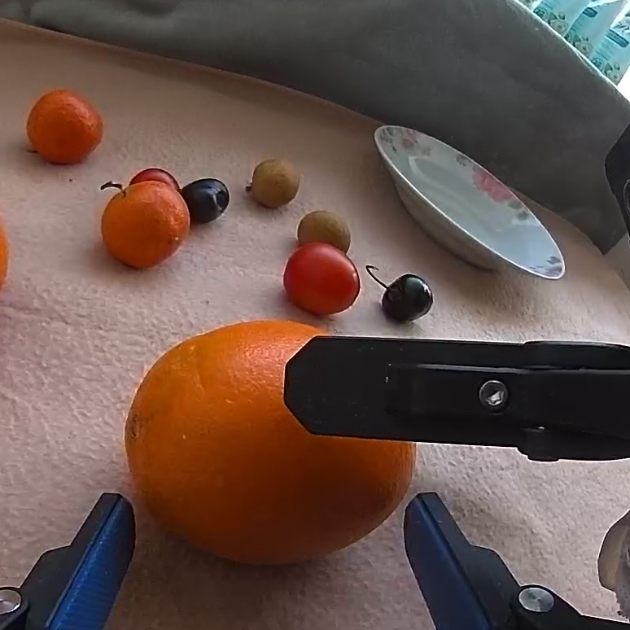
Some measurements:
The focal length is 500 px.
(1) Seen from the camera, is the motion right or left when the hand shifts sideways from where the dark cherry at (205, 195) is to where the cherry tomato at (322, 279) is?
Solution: right
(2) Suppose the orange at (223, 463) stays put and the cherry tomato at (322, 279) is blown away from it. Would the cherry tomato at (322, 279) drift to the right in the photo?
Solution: yes
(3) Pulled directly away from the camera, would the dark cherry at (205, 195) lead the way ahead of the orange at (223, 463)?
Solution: yes
